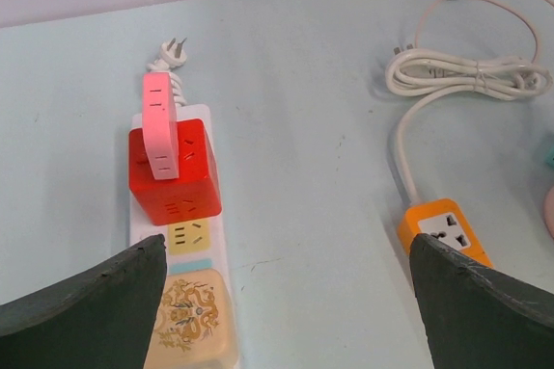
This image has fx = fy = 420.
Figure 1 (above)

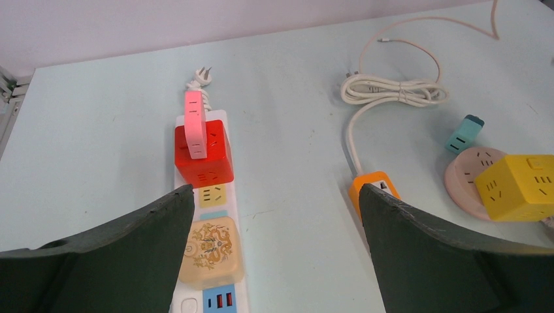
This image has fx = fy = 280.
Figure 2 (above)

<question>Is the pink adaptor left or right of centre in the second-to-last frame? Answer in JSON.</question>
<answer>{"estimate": "left"}</answer>
